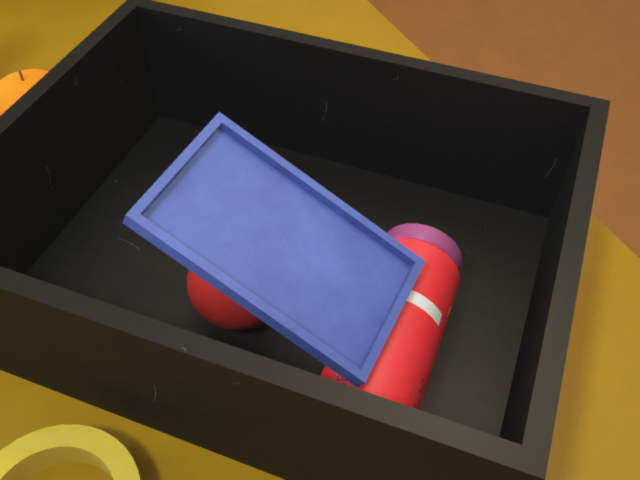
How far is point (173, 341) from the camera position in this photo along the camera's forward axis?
362mm

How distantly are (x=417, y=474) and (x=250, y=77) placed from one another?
0.37 m

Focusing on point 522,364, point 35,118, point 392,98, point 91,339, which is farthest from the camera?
point 392,98

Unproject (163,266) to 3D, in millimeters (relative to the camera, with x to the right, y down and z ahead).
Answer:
(-124, 21, 545)

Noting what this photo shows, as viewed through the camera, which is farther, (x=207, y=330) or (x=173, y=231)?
(x=207, y=330)

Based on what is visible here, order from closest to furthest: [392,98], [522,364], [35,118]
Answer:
[522,364]
[35,118]
[392,98]

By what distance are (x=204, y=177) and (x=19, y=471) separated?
8.42 inches

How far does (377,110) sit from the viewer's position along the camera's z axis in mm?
566

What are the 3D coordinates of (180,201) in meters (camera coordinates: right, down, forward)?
(-0.083, -0.023, 0.408)

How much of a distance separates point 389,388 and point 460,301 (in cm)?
14.2

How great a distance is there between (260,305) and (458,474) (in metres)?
0.14

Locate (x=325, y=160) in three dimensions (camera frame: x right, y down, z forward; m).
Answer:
(0.005, -0.073, 0.628)

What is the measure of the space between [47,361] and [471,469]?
0.893 ft

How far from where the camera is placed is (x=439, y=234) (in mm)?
487

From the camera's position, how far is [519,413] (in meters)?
0.37

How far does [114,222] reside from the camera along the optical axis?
576 millimetres

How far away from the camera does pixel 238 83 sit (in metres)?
0.60

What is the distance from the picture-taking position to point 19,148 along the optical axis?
1.619 ft

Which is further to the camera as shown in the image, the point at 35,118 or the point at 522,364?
the point at 35,118

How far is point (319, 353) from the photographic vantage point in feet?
1.29

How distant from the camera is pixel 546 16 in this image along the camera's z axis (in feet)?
7.32

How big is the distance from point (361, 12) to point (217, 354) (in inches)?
22.00

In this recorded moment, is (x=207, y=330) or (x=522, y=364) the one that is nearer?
(x=522, y=364)
